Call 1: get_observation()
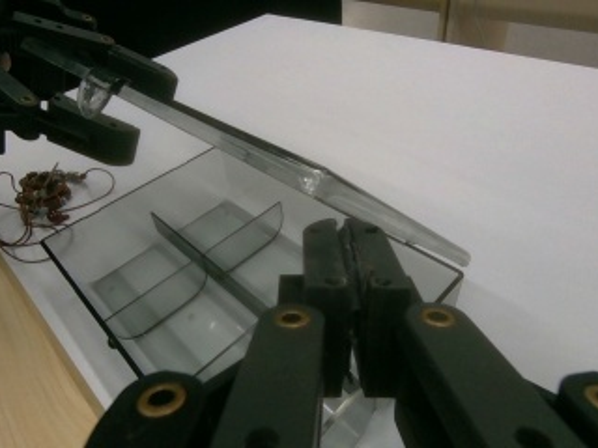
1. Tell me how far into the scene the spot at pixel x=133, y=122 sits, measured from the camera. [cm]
40.4 cm
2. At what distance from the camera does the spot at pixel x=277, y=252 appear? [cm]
24.8 cm
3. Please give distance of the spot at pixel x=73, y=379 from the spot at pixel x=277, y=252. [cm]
13.3 cm
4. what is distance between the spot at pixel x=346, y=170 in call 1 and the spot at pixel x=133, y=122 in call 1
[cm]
23.2 cm
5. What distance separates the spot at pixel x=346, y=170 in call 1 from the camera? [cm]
30.5 cm
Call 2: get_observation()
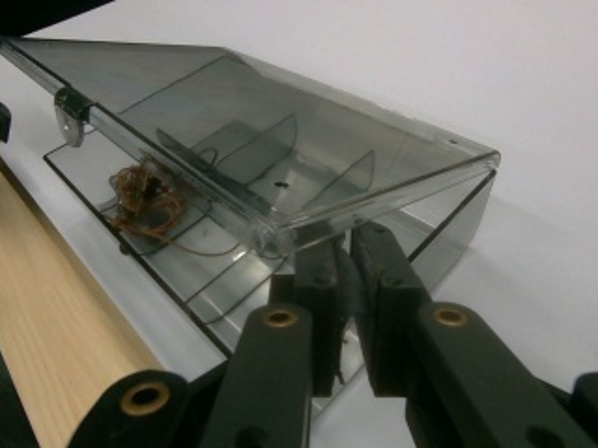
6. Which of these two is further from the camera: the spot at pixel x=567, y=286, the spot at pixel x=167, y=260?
the spot at pixel x=167, y=260
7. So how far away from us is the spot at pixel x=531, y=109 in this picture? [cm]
24.8 cm
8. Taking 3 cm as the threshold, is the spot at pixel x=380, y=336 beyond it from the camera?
yes
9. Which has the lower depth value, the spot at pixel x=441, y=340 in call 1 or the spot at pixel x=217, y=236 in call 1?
the spot at pixel x=441, y=340 in call 1
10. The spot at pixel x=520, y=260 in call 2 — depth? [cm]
18.2 cm
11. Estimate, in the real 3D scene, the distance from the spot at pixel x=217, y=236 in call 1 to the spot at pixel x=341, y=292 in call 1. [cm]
19.9 cm
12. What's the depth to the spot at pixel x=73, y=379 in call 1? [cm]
22.2 cm
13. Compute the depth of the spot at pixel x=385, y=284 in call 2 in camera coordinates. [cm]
7.6 cm
